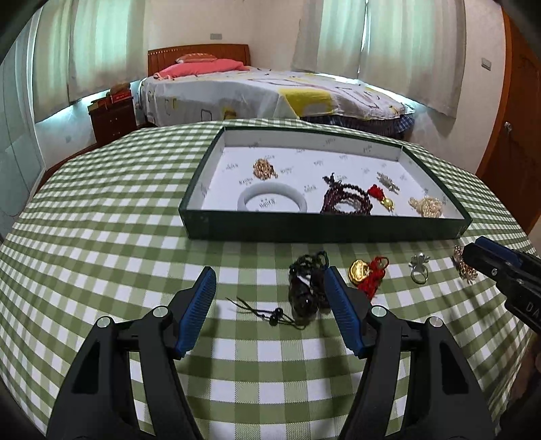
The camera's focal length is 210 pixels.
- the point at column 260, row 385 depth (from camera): 9.5 cm
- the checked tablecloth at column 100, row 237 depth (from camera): 16.7 cm
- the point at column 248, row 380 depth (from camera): 9.7 cm
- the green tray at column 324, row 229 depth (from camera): 17.0 cm
